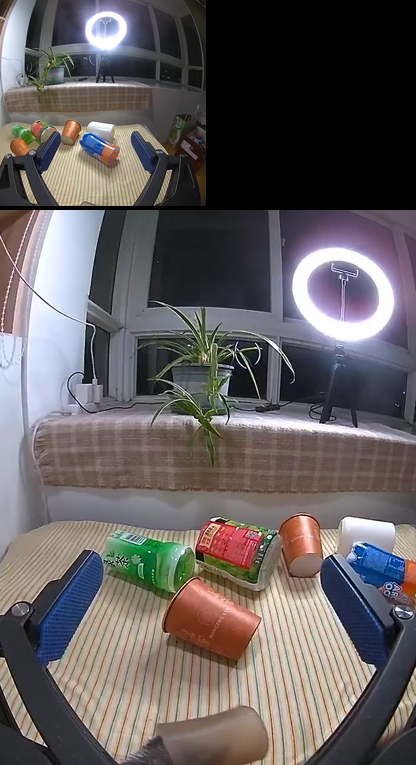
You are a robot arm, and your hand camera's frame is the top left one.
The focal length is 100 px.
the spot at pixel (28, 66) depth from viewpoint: 71.1 cm
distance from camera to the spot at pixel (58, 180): 17.6 cm
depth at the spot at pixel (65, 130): 32.7 cm
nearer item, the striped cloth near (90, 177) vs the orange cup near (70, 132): The striped cloth
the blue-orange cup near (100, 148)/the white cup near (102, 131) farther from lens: The white cup
